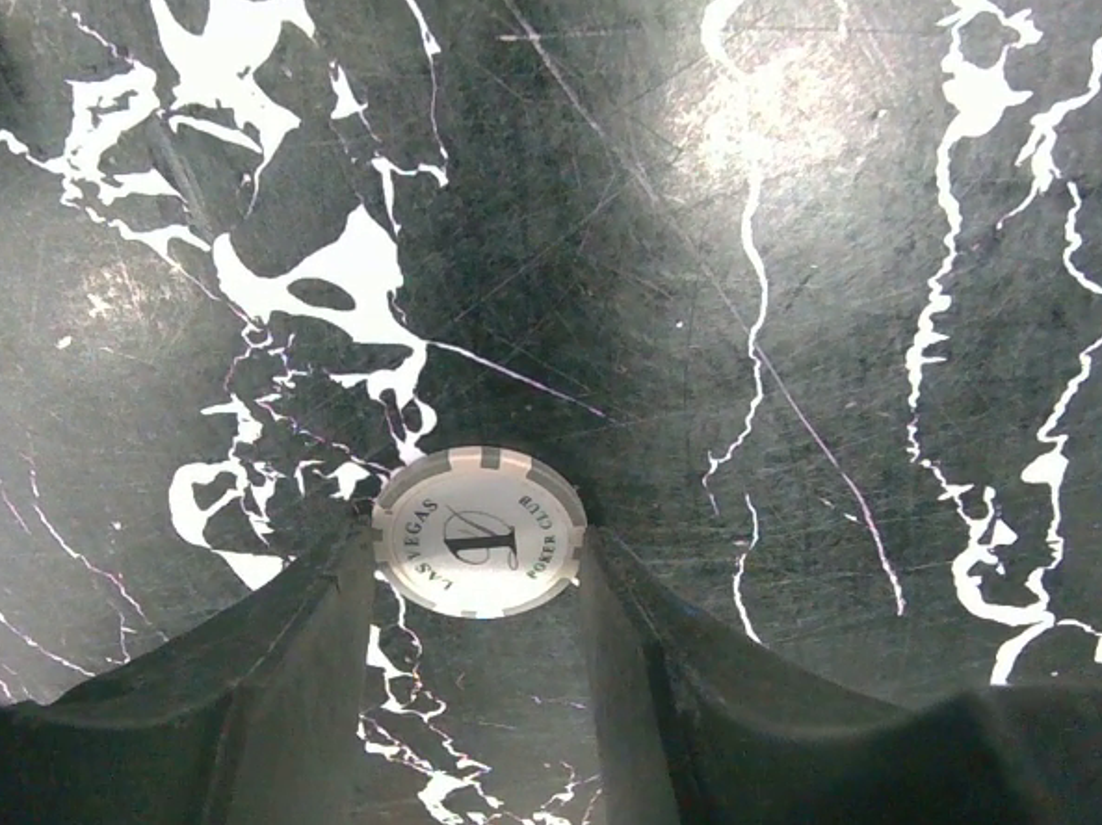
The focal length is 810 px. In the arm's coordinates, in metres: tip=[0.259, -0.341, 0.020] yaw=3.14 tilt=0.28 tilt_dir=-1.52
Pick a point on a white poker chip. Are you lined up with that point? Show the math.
White poker chip: pixel (480, 534)
Spot straight below the gripper: (474, 541)
Gap right in the image ≈ 0.001 m
Gap up in the image ≈ 0.004 m
Image right, in the arm's axes = (cos(yaw), sin(yaw)) = (cos(3.14), sin(3.14)) = (-1.000, 0.002)
Image up, in the arm's axes = (-sin(yaw), cos(yaw)) = (-0.002, -1.000)
Move = gap right × image right + gap up × image up = 0.001 × (-1.000, 0.002) + 0.004 × (-0.002, -1.000) = (-0.001, -0.004) m
Target = tip + move = (0.259, -0.341) + (-0.001, -0.004) = (0.258, -0.345) m
Distance to move = √((-0.001)² + (-0.004)²) = 0.004 m
Lined up (within 0.02 m)? 0.004 < 0.02, so yes
